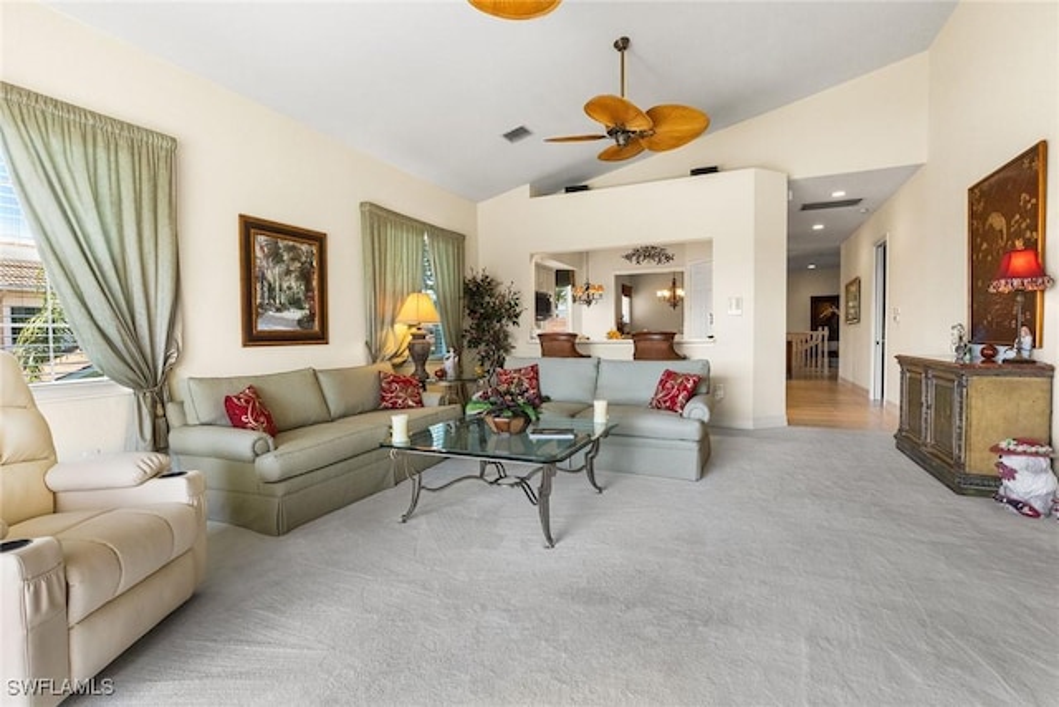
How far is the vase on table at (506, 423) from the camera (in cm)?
325.2
